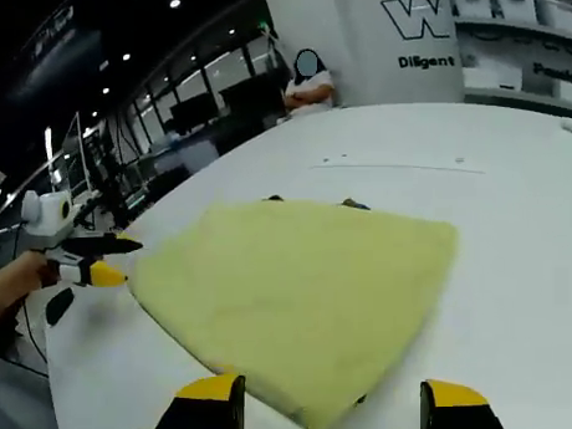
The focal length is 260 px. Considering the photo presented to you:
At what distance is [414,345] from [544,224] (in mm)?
194

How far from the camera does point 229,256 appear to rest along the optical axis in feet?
0.939

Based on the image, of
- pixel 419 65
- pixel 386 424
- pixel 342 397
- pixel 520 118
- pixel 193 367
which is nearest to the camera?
pixel 386 424

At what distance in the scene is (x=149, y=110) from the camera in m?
5.135

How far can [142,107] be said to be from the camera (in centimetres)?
524.7

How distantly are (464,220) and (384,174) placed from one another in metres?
0.153

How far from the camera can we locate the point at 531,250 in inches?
5.88

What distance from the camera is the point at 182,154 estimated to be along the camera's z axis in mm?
2407

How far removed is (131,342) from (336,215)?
0.268m

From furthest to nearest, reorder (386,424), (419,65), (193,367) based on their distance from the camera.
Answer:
1. (419,65)
2. (193,367)
3. (386,424)

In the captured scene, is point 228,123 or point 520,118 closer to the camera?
point 520,118

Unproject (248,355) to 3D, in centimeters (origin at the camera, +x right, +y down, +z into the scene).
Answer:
(-3.0, 9.8, 16.7)

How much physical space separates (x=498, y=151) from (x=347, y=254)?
0.348 metres

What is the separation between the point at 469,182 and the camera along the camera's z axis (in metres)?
0.270

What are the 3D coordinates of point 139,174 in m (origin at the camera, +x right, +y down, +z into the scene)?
(-2.981, -0.913, 4.730)

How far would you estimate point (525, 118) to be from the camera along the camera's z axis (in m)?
0.466

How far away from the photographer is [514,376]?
0.083 meters

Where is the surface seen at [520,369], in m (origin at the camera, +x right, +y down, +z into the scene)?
(0.132, 0.084, 0.084)

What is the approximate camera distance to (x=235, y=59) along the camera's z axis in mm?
3477

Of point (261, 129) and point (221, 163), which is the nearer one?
point (221, 163)

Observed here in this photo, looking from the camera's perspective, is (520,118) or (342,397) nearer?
(342,397)

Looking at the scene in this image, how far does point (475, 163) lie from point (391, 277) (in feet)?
0.864

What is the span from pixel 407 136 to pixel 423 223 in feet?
1.082
